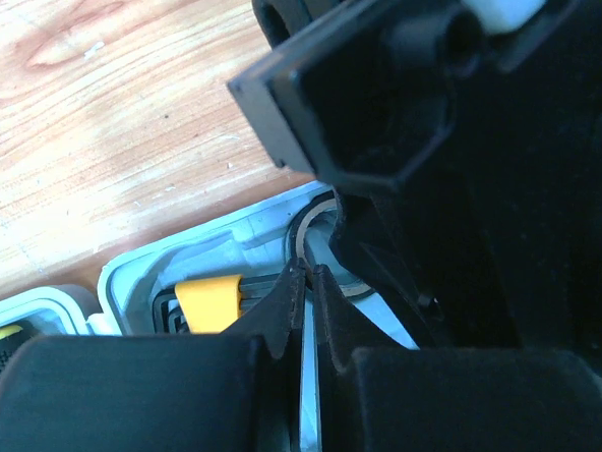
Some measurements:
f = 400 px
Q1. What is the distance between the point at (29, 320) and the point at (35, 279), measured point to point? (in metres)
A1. roughly 0.020 m

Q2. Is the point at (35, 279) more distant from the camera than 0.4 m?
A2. No

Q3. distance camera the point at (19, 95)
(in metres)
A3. The point at (19, 95) sits about 0.167 m away.

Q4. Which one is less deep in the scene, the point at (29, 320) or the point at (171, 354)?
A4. It looks like the point at (171, 354) is nearer.

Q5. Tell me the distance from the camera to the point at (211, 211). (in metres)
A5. Maybe 0.169 m.

